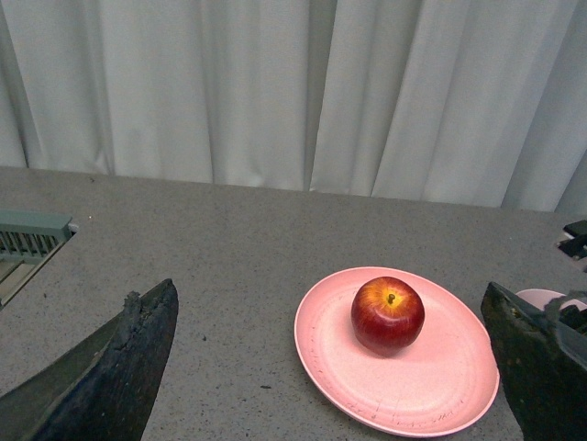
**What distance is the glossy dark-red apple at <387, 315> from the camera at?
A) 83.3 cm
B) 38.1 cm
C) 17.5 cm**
B

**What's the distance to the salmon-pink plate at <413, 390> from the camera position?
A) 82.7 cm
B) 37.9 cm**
B

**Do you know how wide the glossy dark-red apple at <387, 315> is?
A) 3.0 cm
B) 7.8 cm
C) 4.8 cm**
B

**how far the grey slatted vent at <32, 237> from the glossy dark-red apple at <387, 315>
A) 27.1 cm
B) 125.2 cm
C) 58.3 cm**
C

